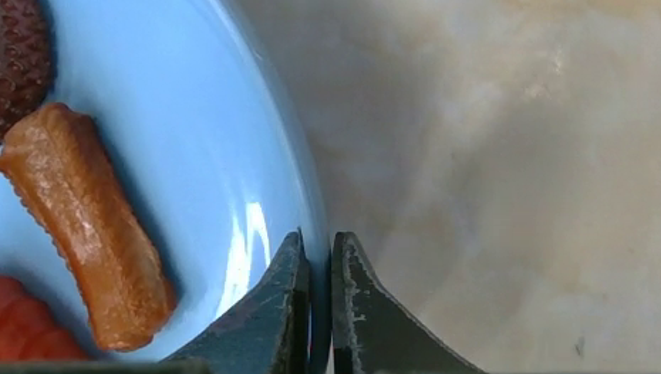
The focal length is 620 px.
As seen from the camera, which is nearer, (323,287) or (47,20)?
(323,287)

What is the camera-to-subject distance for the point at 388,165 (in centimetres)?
16.4

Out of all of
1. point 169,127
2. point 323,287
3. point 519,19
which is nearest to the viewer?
point 323,287

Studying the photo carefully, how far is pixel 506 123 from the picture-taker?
0.490 ft

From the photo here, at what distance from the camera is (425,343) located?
3.35 inches

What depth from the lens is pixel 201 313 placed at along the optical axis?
0.583 feet

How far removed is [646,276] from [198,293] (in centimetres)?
11.7

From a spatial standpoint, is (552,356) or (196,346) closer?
(196,346)

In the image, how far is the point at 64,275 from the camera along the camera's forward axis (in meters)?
0.21

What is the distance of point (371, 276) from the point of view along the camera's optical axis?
0.11 metres

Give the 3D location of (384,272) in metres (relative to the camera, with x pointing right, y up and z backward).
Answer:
(0.015, -0.023, -0.170)

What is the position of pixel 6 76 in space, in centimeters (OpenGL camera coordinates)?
(-9.3, 3.2, -17.6)

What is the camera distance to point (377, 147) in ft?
0.54

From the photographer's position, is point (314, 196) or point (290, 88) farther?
point (290, 88)

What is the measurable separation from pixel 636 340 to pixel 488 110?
0.07m

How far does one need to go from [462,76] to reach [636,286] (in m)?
0.07

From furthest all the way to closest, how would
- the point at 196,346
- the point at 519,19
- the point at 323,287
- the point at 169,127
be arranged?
the point at 169,127
the point at 519,19
the point at 323,287
the point at 196,346

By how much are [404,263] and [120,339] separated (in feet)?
0.28

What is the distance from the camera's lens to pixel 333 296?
0.11 meters

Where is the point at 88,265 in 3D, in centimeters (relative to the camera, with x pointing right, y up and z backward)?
(-6.8, -2.2, -17.6)

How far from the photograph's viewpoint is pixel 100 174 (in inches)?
6.81

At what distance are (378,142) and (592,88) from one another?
54 millimetres

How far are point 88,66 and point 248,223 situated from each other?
0.07m
